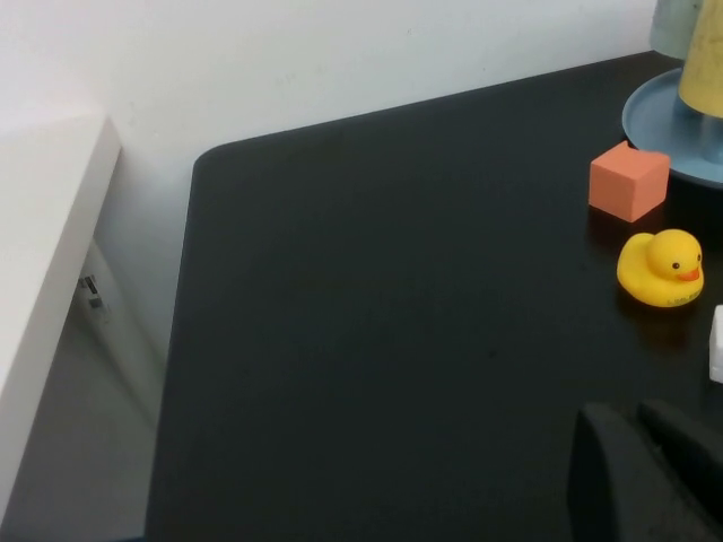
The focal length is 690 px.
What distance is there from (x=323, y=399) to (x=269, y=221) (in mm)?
218

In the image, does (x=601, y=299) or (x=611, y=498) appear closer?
(x=611, y=498)

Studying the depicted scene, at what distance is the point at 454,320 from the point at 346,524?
0.159 meters

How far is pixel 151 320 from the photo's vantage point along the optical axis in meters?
0.881

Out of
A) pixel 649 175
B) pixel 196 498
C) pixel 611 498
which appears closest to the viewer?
pixel 611 498

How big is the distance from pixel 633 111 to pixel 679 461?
0.567 meters

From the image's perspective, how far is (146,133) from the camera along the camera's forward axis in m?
0.721

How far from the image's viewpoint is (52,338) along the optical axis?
467mm

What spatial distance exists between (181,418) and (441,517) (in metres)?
0.173

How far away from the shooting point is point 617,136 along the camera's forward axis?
609 mm

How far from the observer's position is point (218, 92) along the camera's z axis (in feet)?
2.308

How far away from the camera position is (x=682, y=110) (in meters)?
0.591

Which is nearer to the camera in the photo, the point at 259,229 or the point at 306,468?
the point at 306,468

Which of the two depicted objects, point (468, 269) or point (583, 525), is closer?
point (583, 525)

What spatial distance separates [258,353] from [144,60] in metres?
0.368

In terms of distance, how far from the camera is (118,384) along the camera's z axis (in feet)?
3.082

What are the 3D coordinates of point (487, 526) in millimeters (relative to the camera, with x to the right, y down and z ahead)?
(60, 122, 337)

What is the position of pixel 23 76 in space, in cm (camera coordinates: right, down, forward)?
(-32.8, -19.4, 66.7)

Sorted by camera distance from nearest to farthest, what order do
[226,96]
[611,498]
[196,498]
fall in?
[611,498]
[196,498]
[226,96]

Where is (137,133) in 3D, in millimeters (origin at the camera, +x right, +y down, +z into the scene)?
(-236, -150, 720)

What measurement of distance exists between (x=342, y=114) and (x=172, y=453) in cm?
44.4

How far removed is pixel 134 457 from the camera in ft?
3.439

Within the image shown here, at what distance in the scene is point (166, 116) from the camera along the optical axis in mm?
712
